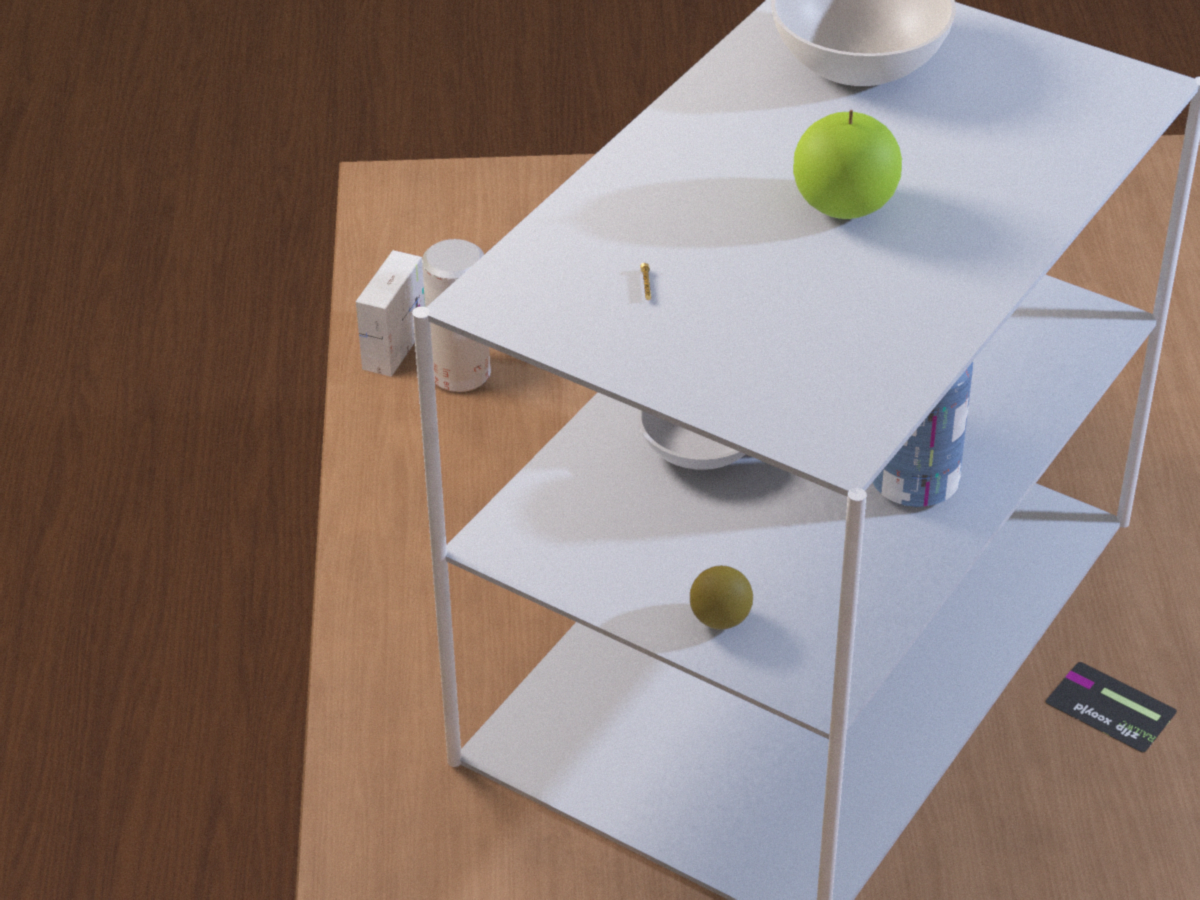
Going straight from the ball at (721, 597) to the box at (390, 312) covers 0.62 m.
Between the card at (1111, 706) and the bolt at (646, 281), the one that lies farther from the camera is the card.
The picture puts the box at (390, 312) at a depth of 2.17 m.
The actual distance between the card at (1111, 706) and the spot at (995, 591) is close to 0.14 m.
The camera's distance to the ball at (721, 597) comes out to 1.65 m.
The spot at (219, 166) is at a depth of 3.68 m.
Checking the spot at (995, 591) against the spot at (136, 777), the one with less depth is the spot at (995, 591).
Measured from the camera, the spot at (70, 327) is 3.40 m away.
